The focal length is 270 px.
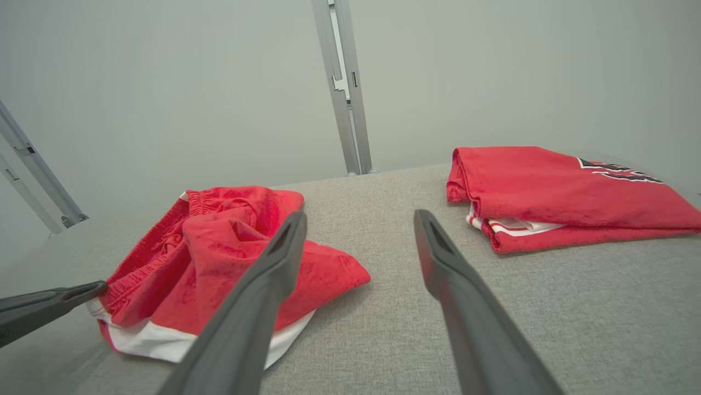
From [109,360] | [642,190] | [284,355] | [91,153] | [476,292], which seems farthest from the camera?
[91,153]

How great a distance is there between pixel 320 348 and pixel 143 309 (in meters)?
0.15

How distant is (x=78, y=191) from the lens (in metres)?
0.89

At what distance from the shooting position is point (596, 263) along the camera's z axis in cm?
23.0

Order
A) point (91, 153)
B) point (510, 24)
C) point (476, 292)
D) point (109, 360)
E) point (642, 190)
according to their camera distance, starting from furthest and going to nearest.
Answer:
point (91, 153), point (510, 24), point (642, 190), point (109, 360), point (476, 292)

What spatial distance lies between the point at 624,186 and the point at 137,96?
1008mm

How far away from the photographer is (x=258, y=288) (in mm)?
73

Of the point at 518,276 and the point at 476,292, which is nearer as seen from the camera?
the point at 476,292

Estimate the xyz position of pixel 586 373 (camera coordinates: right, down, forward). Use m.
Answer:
(0.151, 0.114, 0.164)

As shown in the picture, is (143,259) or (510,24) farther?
(510,24)

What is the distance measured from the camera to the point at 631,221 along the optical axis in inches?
9.55

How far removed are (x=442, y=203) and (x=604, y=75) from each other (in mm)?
641

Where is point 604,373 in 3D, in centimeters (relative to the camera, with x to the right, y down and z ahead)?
(16.2, 11.3, 16.2)

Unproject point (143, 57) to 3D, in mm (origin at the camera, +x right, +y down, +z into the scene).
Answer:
(-525, -353, 666)

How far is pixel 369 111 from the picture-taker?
2.322ft

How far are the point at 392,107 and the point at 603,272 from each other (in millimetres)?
571

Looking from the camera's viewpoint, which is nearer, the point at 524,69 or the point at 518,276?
the point at 518,276

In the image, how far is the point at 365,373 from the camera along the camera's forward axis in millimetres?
189

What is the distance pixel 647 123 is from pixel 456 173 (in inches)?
28.43

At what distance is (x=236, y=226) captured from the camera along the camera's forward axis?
0.722 ft

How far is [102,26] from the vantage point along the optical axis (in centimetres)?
63.2

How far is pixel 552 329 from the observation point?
190 mm

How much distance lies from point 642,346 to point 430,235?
0.21m
